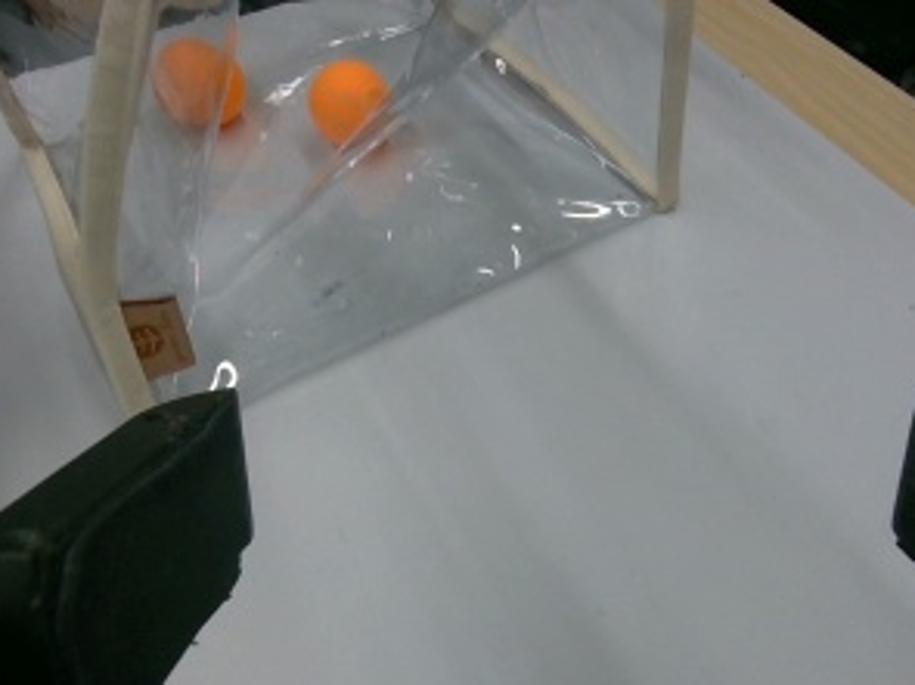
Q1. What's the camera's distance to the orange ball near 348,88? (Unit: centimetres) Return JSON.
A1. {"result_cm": 31.7}

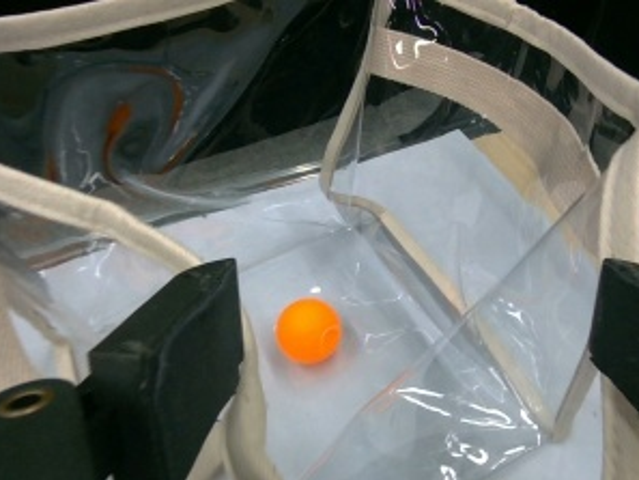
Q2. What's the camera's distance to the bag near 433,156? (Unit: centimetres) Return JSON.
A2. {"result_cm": 42.4}

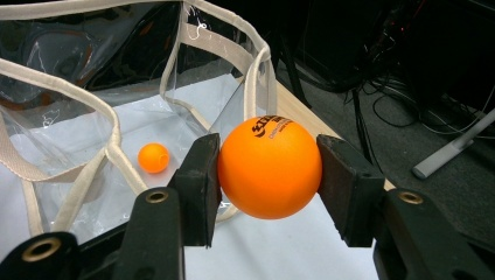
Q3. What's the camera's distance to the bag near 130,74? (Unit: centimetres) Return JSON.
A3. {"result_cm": 32.7}

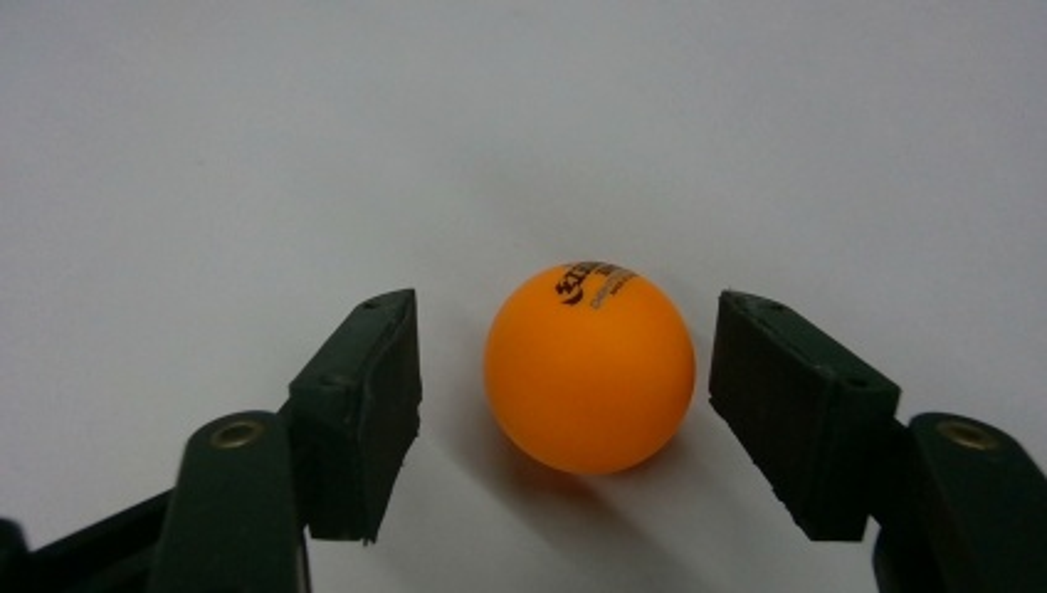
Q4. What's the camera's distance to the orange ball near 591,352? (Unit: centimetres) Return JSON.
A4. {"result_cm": 8.7}

